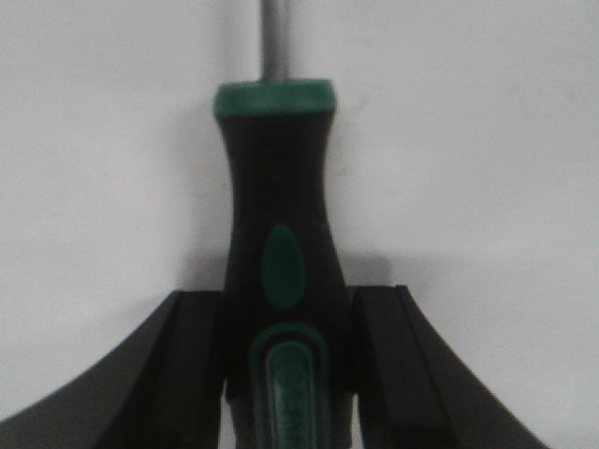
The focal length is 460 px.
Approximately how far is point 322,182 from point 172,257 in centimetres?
4.9

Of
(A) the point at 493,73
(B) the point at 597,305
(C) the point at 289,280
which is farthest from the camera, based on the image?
(B) the point at 597,305

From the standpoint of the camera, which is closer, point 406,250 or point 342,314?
point 342,314

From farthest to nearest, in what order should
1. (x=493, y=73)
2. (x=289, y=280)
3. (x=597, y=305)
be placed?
(x=597, y=305) → (x=493, y=73) → (x=289, y=280)

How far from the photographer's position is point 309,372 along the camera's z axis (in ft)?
0.311

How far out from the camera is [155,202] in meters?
0.117

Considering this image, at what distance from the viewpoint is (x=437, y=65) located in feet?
0.387

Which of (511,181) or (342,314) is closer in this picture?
(342,314)

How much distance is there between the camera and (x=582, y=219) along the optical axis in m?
0.131

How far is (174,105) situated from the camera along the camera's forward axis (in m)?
0.118

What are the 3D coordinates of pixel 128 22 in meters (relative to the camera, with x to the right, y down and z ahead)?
(-0.035, -0.040, 0.102)

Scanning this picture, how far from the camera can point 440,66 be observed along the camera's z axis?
0.387 feet

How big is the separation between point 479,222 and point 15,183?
0.409 ft

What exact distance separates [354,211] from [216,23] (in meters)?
0.061

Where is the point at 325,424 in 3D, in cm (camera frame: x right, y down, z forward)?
(0.8, 4.7, 9.8)

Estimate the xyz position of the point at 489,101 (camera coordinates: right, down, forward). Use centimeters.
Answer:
(4.7, -2.4, 11.0)

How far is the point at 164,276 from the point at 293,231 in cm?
5.4

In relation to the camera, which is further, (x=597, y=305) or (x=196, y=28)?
(x=597, y=305)

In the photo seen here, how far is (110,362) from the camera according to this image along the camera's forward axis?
0.254 ft

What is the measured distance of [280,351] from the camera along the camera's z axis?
94mm

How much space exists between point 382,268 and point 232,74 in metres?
0.069

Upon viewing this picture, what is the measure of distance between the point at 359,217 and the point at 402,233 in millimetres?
12

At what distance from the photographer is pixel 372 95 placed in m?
0.120
